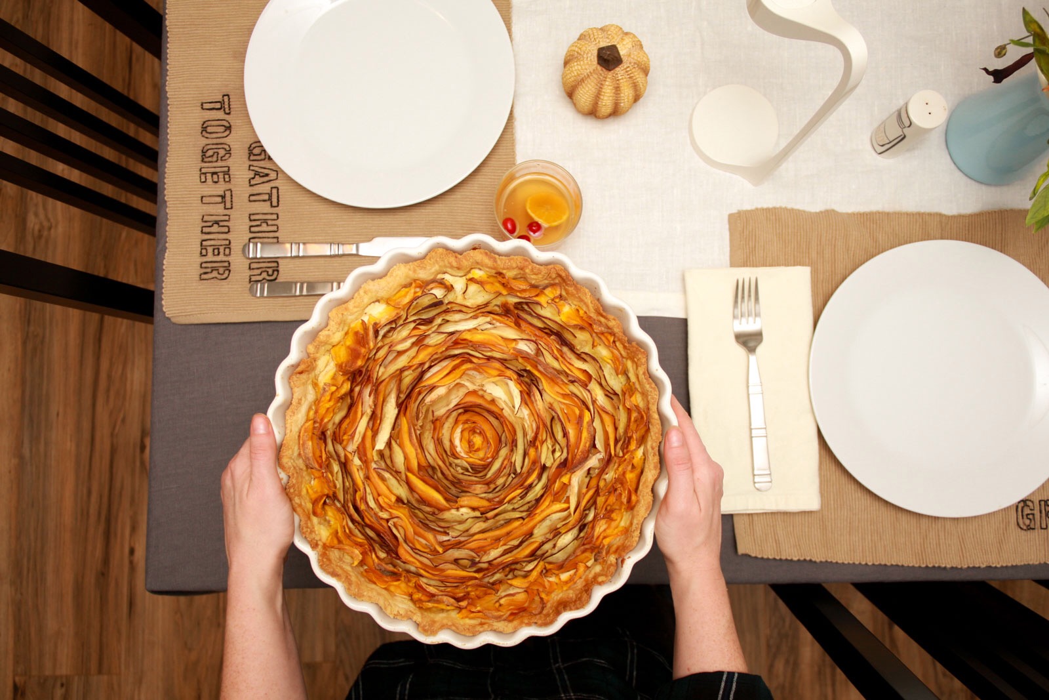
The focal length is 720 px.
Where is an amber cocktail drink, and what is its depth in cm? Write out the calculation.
Location: (538, 204)
Opposite edges: (499, 185), (578, 222)
Apparent span = √((578 − 499)² + (222 − 185)²) = 87 px
True span ≈ 8.0 cm
Distance = focal length × true span ÷ apparent span = 720 × 8.0 ÷ 87 = 66.2 cm
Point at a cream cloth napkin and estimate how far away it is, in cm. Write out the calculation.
Location: (775, 381)
Opposite edges: (737, 267), (773, 509)
Apparent span = √((773 − 737)² + (509 − 267)²) = 245 px
True span ≈ 22.6 cm
Distance = focal length × true span ÷ apparent span = 720 × 22.6 ÷ 245 = 66.4 cm
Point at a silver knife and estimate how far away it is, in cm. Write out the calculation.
Location: (332, 248)
Opposite edges: (246, 253), (428, 238)
Apparent span = √((428 − 246)² + (253 − 238)²) = 183 px
True span ≈ 17.0 cm
Distance = focal length × true span ÷ apparent span = 720 × 17.0 ÷ 183 = 66.9 cm
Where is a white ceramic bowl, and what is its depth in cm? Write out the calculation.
Location: (497, 248)
Opposite edges: (419, 248), (545, 633)
Apparent span = √((545 − 419)² + (633 − 248)²) = 405 px
True span ≈ 30.2 cm
Distance = focal length × true span ÷ apparent span = 720 × 30.2 ÷ 405 = 53.7 cm
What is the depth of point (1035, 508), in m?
0.671
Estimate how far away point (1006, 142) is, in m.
0.653
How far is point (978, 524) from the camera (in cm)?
67.3
